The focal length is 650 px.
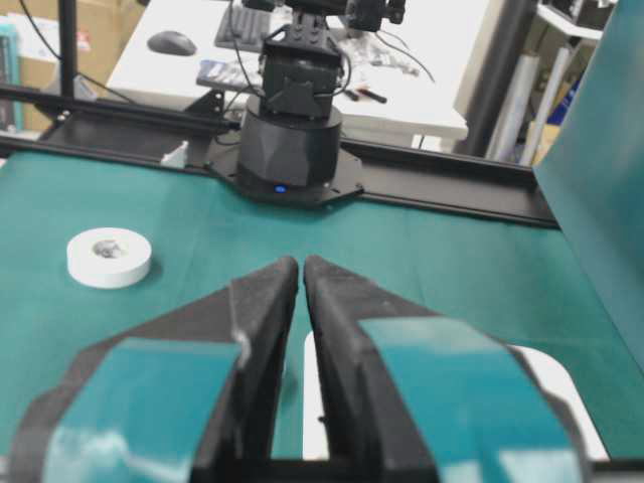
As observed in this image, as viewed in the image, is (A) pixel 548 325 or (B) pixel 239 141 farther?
(B) pixel 239 141

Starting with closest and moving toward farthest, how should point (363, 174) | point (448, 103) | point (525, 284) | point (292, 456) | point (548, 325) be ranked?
point (292, 456), point (548, 325), point (525, 284), point (363, 174), point (448, 103)

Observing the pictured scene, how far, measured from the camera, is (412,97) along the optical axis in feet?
4.188

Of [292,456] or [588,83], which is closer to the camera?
[292,456]

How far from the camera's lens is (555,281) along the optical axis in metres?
0.748

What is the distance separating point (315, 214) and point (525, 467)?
712 millimetres

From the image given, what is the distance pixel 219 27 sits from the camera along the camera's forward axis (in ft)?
4.627

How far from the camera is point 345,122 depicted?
45.03 inches

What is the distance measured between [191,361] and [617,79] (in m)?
0.786

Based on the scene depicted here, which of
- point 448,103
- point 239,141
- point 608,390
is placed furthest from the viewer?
point 448,103

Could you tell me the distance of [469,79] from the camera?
2.494 m

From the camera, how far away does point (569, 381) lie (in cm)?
58.5

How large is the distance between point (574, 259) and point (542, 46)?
2.052 metres

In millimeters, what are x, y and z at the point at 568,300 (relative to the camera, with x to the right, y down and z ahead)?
(275, 54, 719)

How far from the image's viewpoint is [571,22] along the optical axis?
88.89 inches

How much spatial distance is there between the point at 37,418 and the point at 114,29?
7.496ft

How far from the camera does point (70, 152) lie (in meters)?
0.808

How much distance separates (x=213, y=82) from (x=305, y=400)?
2.447 ft

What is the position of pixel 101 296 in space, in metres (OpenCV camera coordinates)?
(-0.195, 0.041, 0.590)

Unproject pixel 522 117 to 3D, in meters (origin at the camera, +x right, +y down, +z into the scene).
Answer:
(0.841, -0.548, 2.681)

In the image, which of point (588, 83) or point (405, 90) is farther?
point (405, 90)

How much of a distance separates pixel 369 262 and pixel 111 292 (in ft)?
0.899

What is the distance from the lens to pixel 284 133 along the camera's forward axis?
749 millimetres
